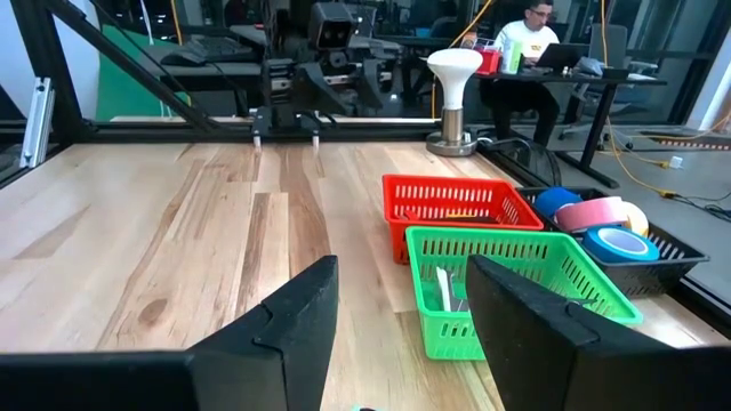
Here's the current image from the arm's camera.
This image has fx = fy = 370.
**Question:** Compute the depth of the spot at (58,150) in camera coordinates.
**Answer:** 24.2 inches

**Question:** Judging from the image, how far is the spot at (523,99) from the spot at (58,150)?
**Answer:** 94.6 inches

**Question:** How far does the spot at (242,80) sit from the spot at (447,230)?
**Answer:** 36.3 inches

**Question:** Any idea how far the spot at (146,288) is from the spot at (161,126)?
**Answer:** 19.0 inches

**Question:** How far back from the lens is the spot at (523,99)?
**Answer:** 94.1 inches

